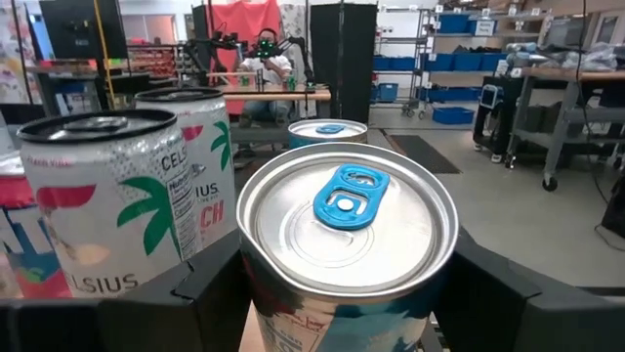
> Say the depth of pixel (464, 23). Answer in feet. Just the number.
15.8
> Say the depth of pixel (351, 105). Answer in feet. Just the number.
14.2
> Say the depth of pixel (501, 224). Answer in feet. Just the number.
7.4
